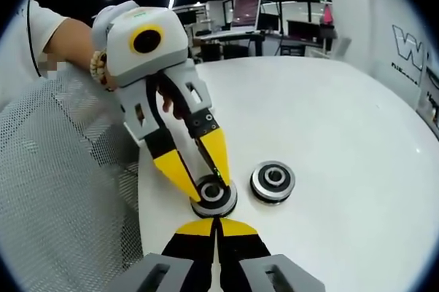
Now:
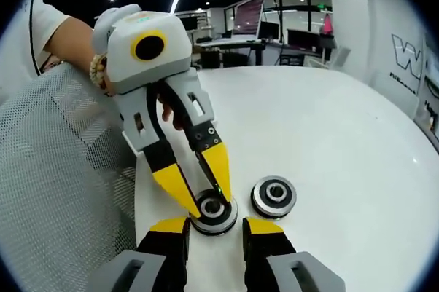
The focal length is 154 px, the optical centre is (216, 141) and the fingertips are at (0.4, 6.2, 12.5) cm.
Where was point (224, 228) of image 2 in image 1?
[223, 211]
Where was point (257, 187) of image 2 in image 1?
[256, 172]
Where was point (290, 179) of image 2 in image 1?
[288, 164]
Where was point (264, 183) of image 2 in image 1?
[262, 167]
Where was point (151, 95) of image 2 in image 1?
[150, 86]
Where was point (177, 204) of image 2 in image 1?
[177, 188]
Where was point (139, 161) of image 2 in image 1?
[142, 151]
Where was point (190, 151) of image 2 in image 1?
[190, 138]
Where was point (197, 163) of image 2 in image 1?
[197, 150]
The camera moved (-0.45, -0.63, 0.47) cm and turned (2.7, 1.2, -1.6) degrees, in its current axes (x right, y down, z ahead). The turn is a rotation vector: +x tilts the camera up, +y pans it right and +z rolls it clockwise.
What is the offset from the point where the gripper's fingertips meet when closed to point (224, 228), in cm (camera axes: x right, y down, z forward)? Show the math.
Match in image 1: (223, 211)
Lens distortion: too large to triangulate
Depth ≈ 10.8 cm
Right of the camera ≈ 0.6 cm
Down from the camera ≈ 6.8 cm
Offset = (right, down, depth) − fingertips = (0.6, 6.8, 10.8) − (0.4, 6.2, 12.5) = (0.2, 0.6, -1.7) cm
Between the fingers? yes
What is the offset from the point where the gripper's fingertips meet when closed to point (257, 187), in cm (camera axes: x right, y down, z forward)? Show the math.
Match in image 1: (256, 172)
Lens distortion: small
Corrected for the turn = (256, 172) rotated by (-2.7, -1.2, 1.6) degrees = (252, 181)
Shift in y = 181 − 187 = -6 px, too small to triangulate
Depth ≈ 13.4 cm
Right of the camera ≈ 3.8 cm
Down from the camera ≈ 4.2 cm
Offset = (right, down, depth) − fingertips = (3.8, 4.2, 13.4) − (0.4, 6.2, 12.5) = (3.4, -2.0, 0.9) cm
Between the fingers? no
